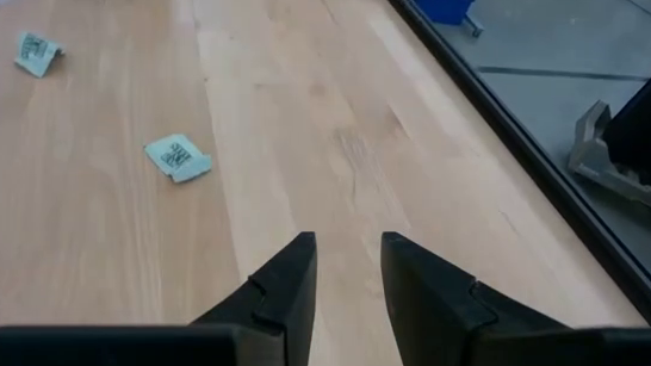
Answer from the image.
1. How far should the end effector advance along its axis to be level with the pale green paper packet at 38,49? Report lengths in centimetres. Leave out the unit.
25.3
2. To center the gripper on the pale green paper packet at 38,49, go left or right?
left
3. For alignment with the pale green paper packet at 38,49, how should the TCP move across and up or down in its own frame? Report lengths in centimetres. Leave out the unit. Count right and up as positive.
(-24.5, 4.7)
